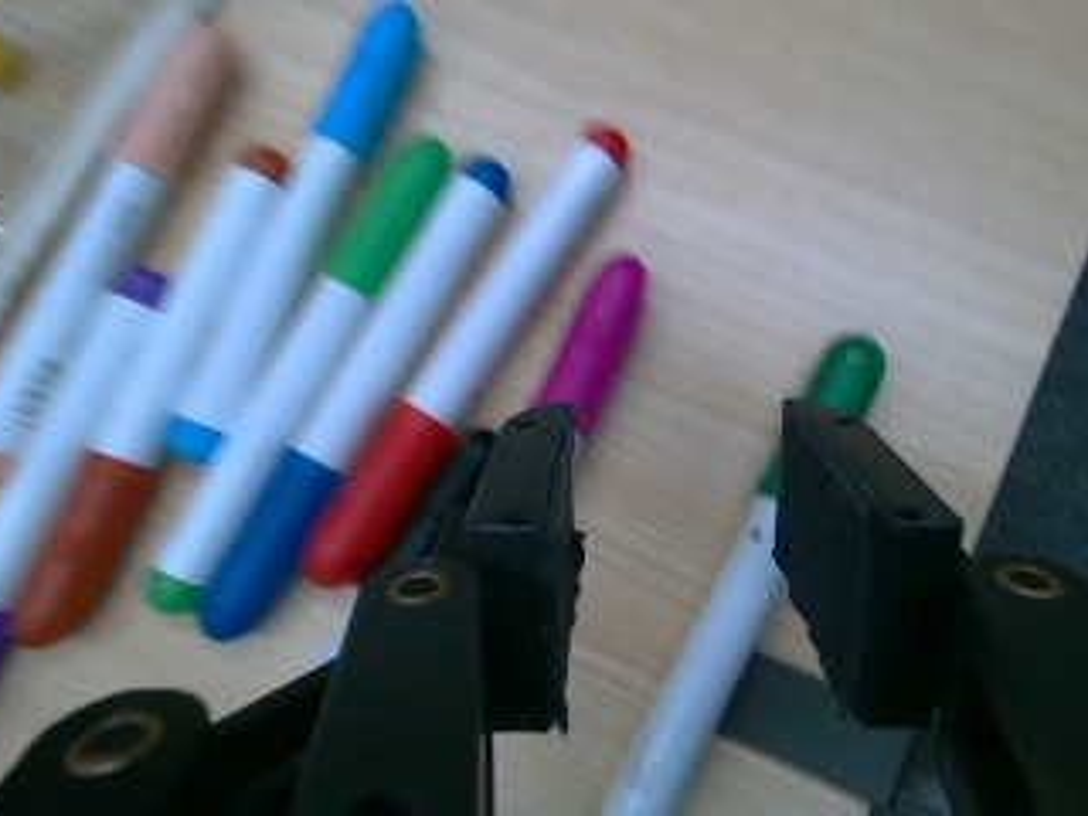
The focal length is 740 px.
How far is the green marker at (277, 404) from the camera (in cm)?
18.2
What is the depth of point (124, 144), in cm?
19.5
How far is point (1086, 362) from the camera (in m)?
0.85
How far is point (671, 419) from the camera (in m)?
0.19
